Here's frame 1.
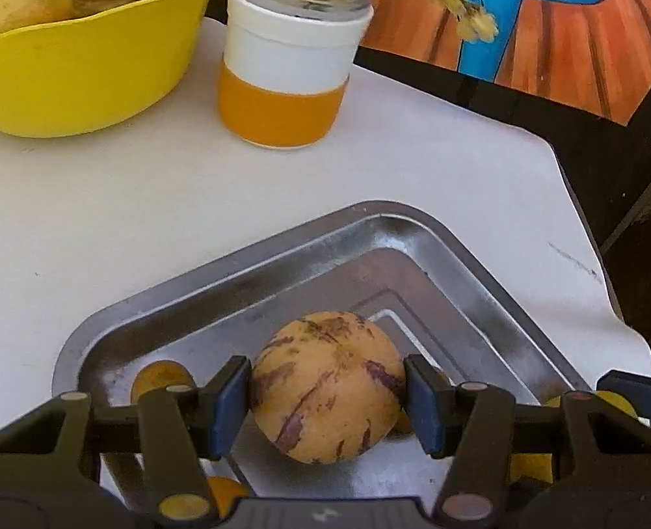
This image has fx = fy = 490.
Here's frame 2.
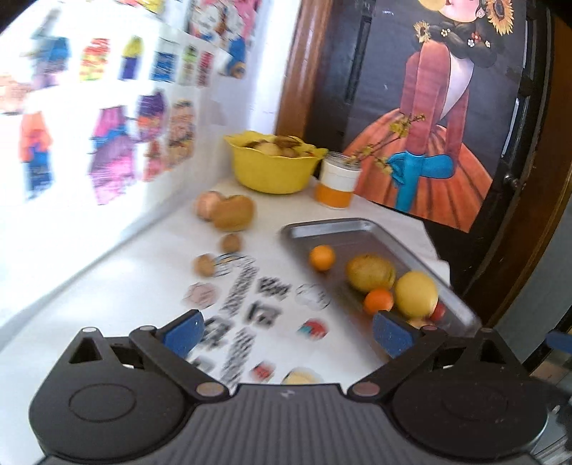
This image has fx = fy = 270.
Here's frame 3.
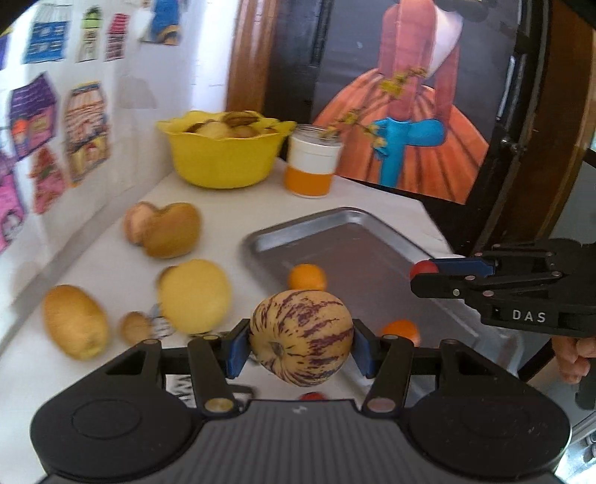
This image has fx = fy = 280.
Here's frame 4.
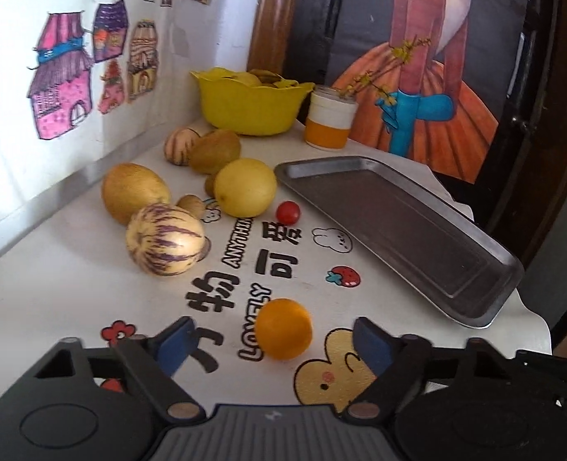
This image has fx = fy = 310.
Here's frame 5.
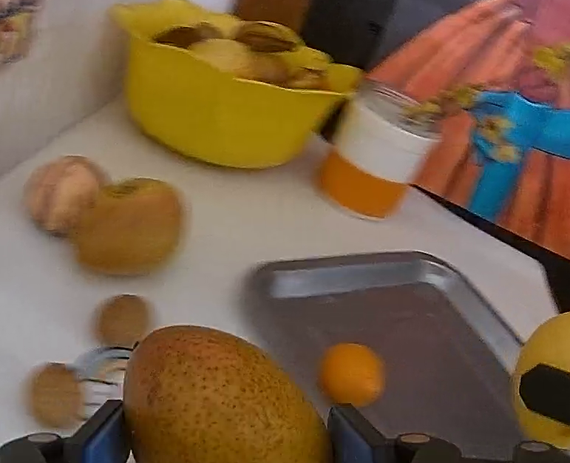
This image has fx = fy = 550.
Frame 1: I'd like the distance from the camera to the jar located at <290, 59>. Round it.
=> About 23 centimetres.
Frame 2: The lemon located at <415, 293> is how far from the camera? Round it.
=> About 28 centimetres.
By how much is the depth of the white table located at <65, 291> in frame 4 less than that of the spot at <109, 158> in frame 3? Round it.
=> 9 centimetres.
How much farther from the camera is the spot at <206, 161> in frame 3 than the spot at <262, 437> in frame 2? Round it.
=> 29 centimetres.
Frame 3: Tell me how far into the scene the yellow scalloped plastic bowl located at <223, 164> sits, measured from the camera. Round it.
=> About 35 centimetres.
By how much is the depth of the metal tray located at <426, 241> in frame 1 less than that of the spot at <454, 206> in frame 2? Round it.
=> 58 centimetres.
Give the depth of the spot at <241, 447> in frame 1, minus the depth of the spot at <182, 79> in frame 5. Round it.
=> -20 centimetres.
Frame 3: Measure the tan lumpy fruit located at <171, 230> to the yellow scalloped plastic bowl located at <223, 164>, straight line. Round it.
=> About 15 centimetres.
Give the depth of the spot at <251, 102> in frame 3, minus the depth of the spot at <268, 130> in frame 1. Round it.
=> 18 centimetres.
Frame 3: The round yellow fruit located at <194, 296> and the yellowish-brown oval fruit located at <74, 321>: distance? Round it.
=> About 9 centimetres.
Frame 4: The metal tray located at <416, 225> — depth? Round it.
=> About 34 centimetres.
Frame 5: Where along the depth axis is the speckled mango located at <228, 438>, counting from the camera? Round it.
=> About 11 centimetres.
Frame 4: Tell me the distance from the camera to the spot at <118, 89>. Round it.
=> About 26 centimetres.
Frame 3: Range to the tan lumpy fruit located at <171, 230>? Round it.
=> About 24 centimetres.
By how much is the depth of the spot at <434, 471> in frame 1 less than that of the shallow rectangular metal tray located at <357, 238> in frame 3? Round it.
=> 17 centimetres.
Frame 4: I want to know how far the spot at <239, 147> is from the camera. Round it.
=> About 35 centimetres.
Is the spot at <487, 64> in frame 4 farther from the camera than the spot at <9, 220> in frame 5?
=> Yes.
